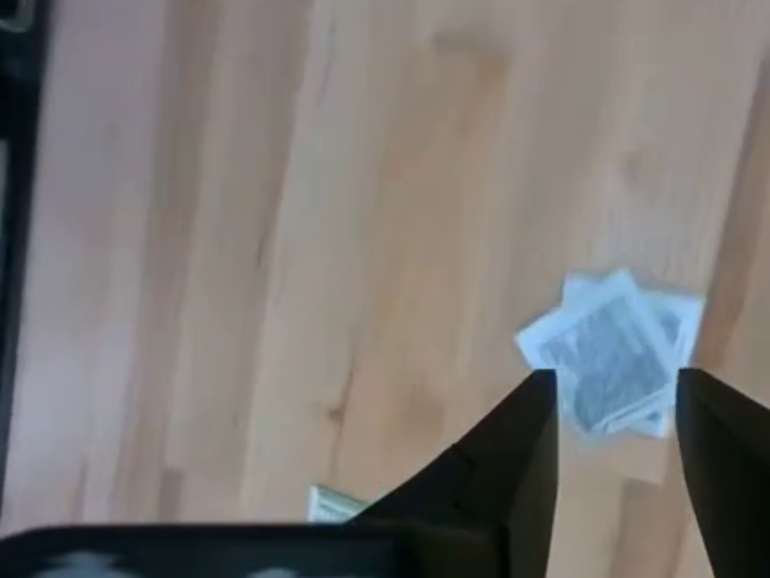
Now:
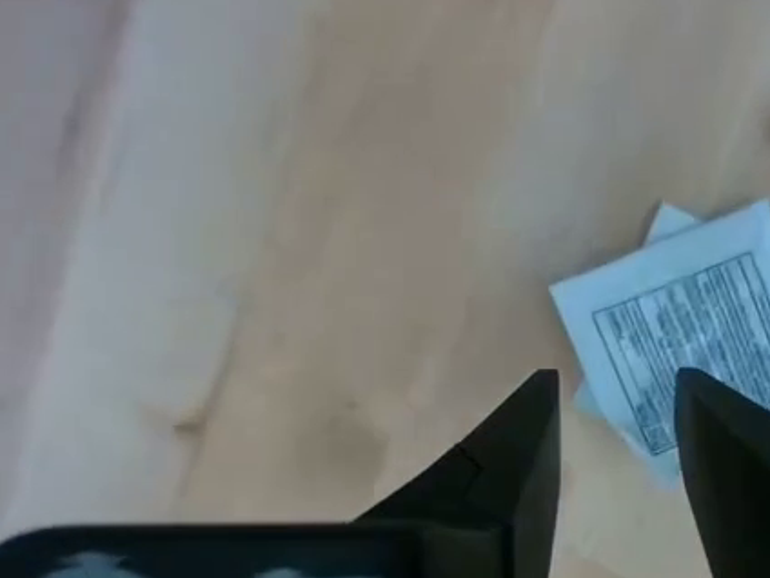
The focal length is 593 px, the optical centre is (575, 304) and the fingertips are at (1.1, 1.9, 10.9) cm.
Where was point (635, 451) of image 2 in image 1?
[576, 429]
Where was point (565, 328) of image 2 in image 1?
[525, 358]
